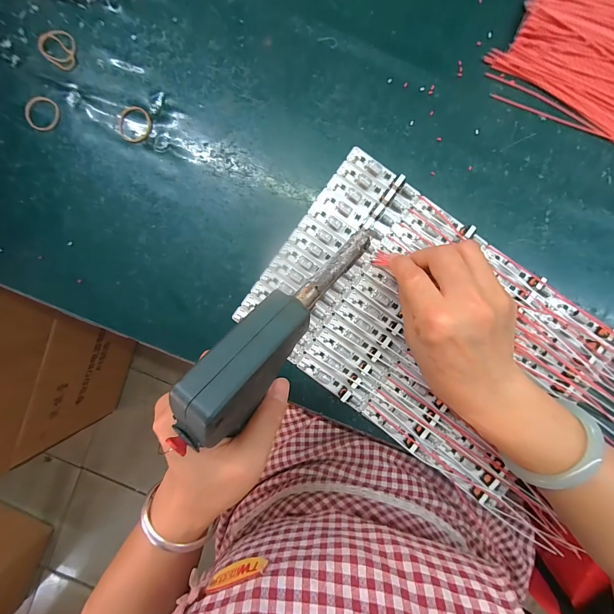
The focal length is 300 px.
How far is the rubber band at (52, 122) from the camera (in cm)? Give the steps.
Opposite edges: (24, 114), (60, 114)
True span ≈ 3.4 cm
Span in pixels = 60 − 24 = 36 px
Depth = focal length × true span / span in pixels = 300 × 3.4 / 36 = 28.3 cm
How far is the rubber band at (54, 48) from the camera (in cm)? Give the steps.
Opposite edges: (60, 29), (60, 69)
True span ≈ 3.7 cm
Span in pixels = 69 − 29 = 40 px
Depth = focal length × true span / span in pixels = 300 × 3.7 / 40 = 27.8 cm
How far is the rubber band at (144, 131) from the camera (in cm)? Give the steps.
Opposite edges: (134, 105), (134, 144)
True span ≈ 3.5 cm
Span in pixels = 144 − 105 = 39 px
Depth = focal length × true span / span in pixels = 300 × 3.5 / 39 = 26.9 cm
